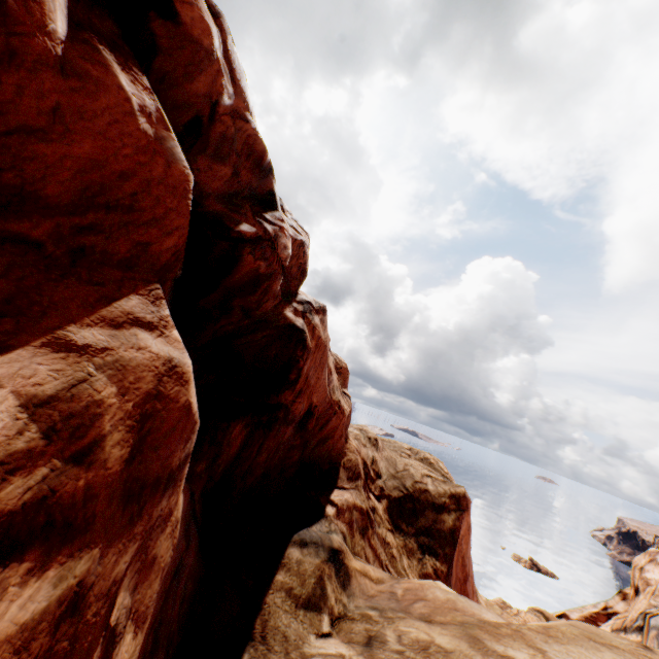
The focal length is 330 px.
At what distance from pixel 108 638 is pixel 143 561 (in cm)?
73

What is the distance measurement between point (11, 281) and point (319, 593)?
7927 mm

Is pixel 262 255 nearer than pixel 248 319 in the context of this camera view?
Yes

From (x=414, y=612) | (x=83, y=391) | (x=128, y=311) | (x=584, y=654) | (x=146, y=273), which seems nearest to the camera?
(x=83, y=391)

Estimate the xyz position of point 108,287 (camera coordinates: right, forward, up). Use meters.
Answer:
(-2.66, 3.97, 0.50)

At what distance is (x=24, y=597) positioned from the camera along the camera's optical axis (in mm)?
2279

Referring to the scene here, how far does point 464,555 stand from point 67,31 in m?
19.5

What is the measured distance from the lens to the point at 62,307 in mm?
3367

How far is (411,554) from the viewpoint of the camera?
1286 centimetres

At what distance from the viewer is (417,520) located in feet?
46.1

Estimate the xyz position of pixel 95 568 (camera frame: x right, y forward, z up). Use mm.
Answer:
(-2097, 2949, -2143)

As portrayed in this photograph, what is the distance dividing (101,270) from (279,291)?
501 centimetres

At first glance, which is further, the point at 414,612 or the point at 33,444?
the point at 414,612

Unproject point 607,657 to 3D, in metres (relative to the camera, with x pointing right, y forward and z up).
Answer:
(4.66, 5.53, -5.51)

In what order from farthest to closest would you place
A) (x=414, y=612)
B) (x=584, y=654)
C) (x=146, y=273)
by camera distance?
(x=414, y=612) → (x=584, y=654) → (x=146, y=273)

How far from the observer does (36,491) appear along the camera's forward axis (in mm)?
2520

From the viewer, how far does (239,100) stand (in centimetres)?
683

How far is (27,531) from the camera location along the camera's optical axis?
2398mm

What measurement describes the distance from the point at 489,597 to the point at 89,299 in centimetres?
8588

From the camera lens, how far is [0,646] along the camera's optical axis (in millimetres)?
2094

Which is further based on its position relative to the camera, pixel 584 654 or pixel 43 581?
pixel 584 654

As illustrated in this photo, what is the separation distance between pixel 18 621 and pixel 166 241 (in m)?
4.15

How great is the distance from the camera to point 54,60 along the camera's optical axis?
296 centimetres
